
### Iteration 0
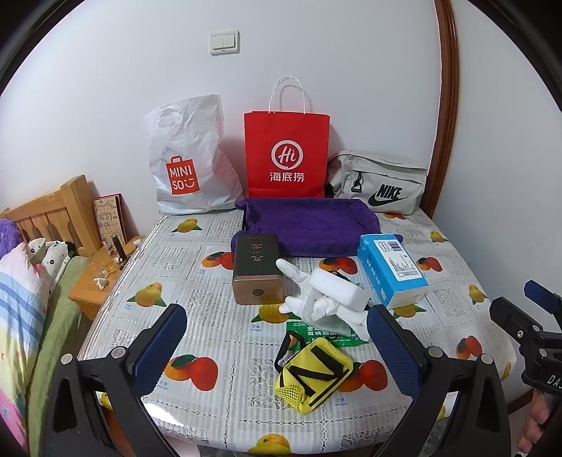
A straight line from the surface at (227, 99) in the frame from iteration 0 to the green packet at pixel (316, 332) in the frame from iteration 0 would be 66.8 cm long.

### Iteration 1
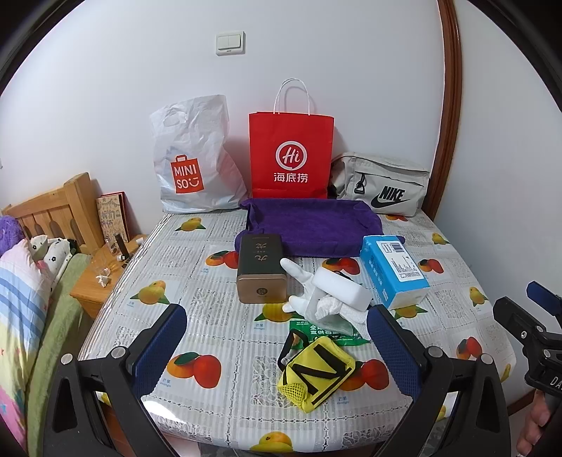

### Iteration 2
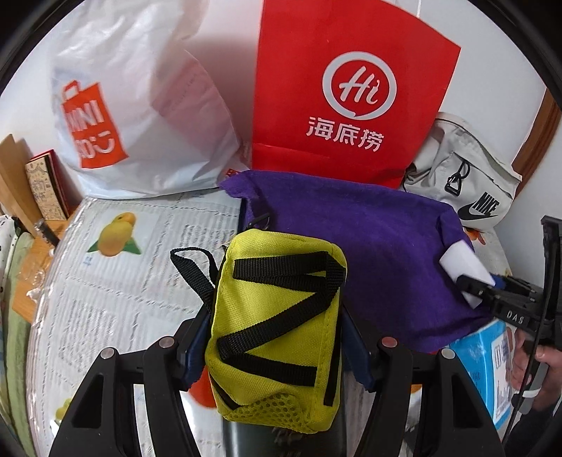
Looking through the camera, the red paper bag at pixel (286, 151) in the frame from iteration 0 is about 54.7 cm away.
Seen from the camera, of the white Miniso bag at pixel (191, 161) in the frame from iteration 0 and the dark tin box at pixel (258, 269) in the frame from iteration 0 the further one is the white Miniso bag.
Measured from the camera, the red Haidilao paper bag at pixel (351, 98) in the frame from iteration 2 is 18.9 cm away.
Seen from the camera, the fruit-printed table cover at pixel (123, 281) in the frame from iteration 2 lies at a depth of 18.4 cm.
